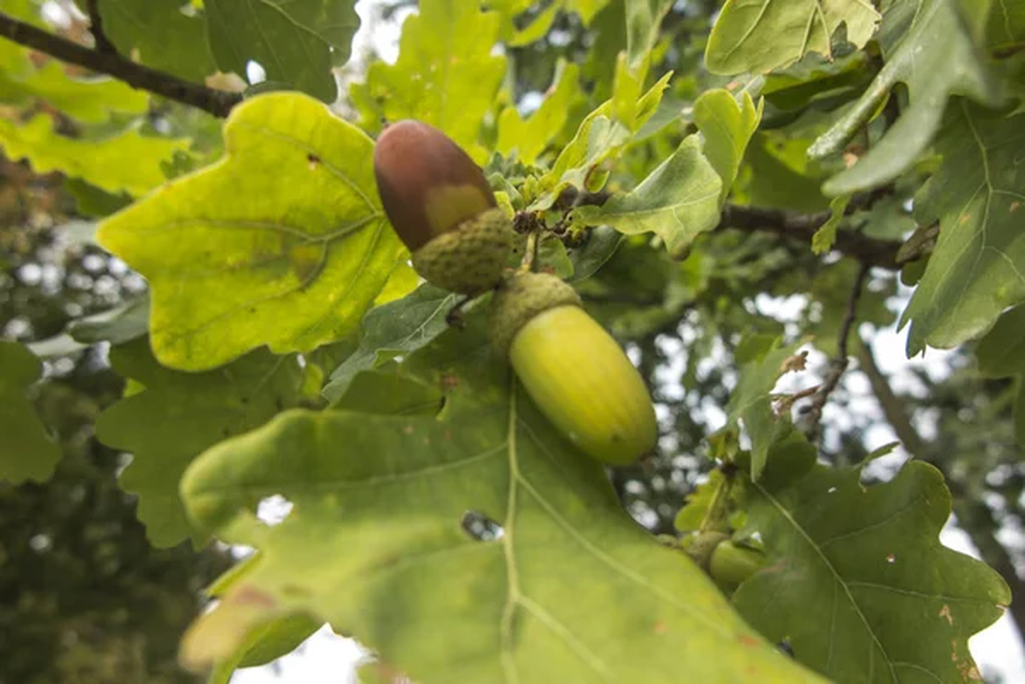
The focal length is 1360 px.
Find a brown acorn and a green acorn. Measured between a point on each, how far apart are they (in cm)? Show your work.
Brown acorn: at (441, 207), depth: about 20.2 cm
Green acorn: at (573, 368), depth: about 19.4 cm
Difference in the image plane: about 3.0 cm
Depth difference = 20.2 - 19.4 = 0.8 cm
Straight-line distance = sqrt(difference in the image plane^2 + depth difference^2) = sqrt(3.0^2 + 0.8^2) = 3.1 cm
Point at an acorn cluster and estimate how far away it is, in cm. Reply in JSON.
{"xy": [518, 303], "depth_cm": 20.3}
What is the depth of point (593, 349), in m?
0.195
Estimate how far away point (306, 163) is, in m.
0.204
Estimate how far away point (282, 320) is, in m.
0.218
